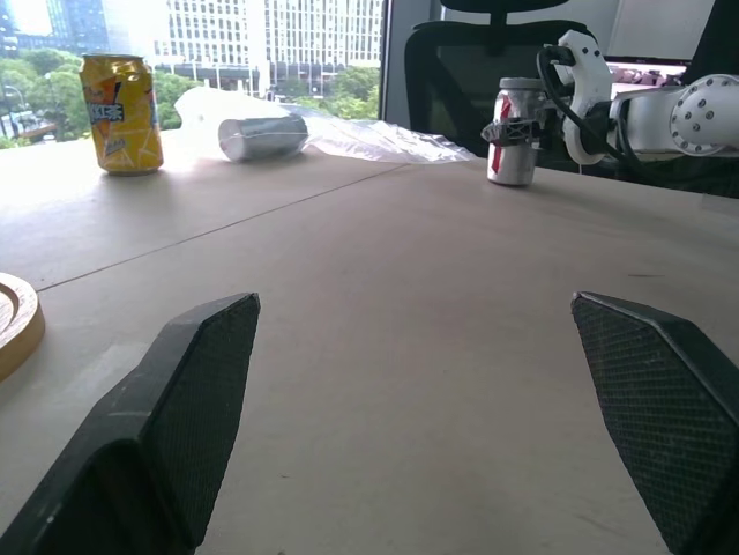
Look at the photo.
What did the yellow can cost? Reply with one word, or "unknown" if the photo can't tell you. Unknown
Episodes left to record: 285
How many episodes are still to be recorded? There are 285 episodes left to record.
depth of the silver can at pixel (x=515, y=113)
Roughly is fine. ~48 centimeters
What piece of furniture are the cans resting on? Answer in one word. Table
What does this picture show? Between two dark gripper fingers, a table by a window is seen with a yellow can, a silver can lying in or by clear plastic, and a white robot arm gripping another can.
